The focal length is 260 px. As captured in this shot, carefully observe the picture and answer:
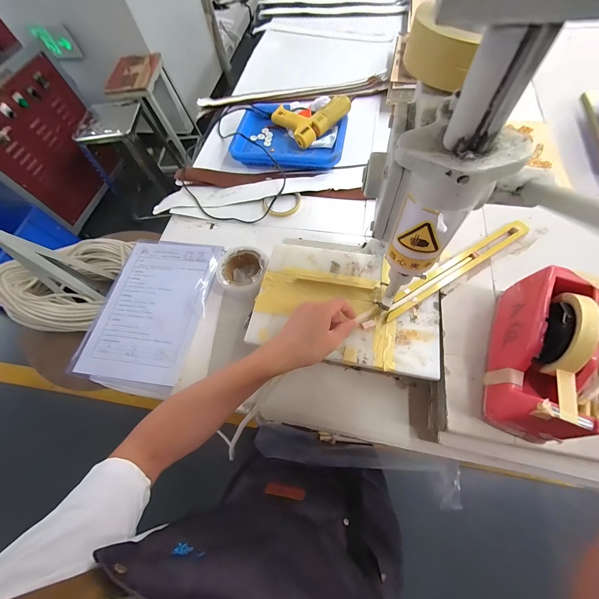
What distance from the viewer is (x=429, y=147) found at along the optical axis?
0.595 feet

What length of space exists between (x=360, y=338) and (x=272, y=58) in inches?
42.50

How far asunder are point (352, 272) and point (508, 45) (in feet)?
1.101

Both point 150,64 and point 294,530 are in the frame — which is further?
point 150,64

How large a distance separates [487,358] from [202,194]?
0.659 metres

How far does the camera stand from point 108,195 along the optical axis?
1.507 meters

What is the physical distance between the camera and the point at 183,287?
54.0 cm

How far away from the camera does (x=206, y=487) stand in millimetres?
608

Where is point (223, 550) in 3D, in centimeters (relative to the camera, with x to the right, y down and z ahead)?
(-8.1, 26.7, 27.6)

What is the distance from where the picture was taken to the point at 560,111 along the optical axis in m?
0.635

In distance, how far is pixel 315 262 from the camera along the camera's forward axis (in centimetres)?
46.8

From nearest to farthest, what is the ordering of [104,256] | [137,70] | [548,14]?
1. [548,14]
2. [104,256]
3. [137,70]

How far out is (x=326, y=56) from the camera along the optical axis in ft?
3.133

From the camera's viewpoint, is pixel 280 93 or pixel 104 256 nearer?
pixel 280 93

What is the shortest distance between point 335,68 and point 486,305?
3.425ft

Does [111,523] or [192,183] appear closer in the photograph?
[111,523]

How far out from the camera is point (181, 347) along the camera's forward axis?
1.588ft

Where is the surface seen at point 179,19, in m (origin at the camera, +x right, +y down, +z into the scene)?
(-0.676, -1.582, 1.455)

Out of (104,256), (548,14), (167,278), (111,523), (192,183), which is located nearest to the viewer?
(548,14)

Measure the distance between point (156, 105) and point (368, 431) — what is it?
5.477ft

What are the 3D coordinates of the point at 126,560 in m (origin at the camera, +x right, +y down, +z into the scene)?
(-0.155, 0.234, 0.234)

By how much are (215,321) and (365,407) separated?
0.315 m

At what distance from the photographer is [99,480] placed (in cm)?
28.5
